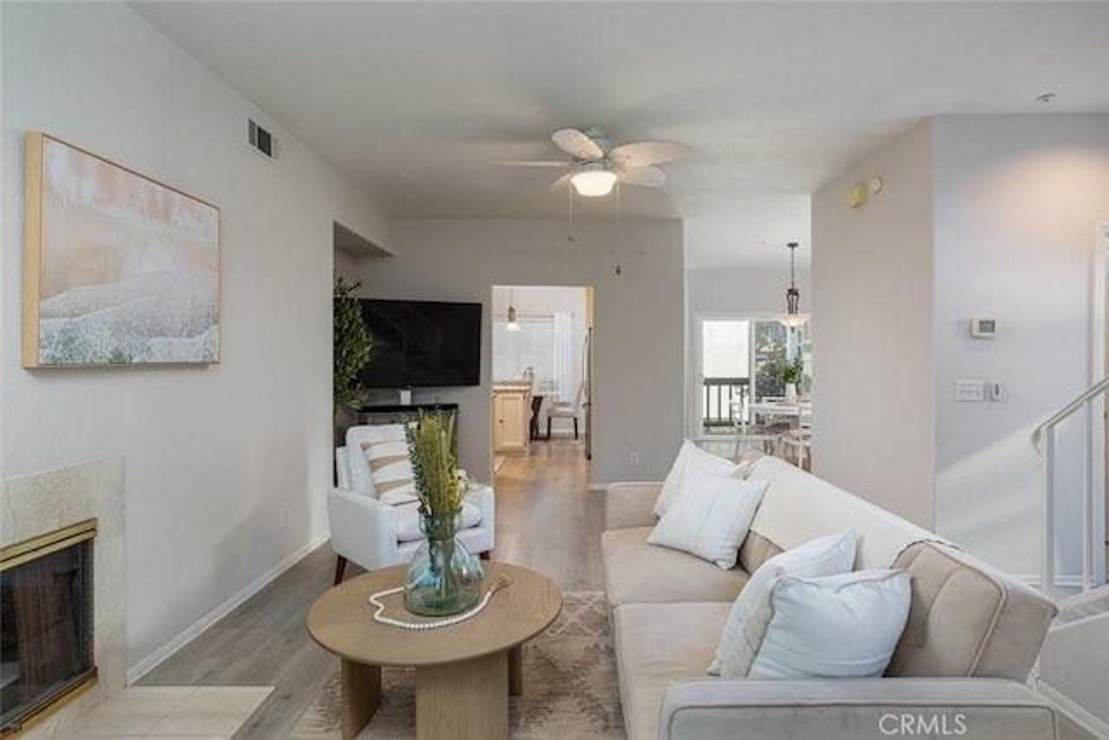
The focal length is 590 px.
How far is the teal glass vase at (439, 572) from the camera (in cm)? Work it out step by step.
Edges: (446, 518), (446, 616)
Actual size ≈ 33.4 cm
Size in the image = 616 − 518 = 98 px
Distance = focal length × actual size / size in the image = 590 × 33.4 / 98 = 201.1 cm
